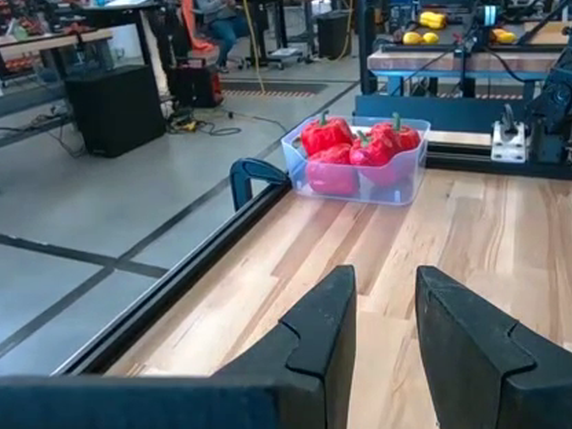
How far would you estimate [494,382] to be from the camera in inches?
2.28

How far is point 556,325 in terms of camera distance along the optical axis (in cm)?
36.6

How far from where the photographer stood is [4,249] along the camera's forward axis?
243.7 cm

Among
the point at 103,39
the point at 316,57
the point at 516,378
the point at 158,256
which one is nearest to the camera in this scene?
the point at 516,378

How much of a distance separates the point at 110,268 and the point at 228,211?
0.657 meters

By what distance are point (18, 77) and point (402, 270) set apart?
4.089 meters

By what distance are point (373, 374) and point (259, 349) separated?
315mm

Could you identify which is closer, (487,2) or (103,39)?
(487,2)

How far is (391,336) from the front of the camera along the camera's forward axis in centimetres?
38.7

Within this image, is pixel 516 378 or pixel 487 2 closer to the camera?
pixel 516 378

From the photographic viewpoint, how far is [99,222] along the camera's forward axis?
8.517ft

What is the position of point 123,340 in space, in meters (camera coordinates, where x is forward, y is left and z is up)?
(0.419, 0.143, -0.112)

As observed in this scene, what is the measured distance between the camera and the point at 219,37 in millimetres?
5034

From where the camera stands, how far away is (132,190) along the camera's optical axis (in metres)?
2.935

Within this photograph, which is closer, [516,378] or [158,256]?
[516,378]

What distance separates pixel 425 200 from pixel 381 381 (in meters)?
0.320

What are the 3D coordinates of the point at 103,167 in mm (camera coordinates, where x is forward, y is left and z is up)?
(3366, 1277, 338)

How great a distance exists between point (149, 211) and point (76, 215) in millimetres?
417

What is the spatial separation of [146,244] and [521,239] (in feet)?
6.756

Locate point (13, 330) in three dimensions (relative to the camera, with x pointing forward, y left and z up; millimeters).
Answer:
(1851, 1029, -443)

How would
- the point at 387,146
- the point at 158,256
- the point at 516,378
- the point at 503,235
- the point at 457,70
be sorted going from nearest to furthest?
the point at 516,378 < the point at 503,235 < the point at 387,146 < the point at 457,70 < the point at 158,256

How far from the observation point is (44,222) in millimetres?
2677

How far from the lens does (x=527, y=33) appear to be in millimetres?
1528
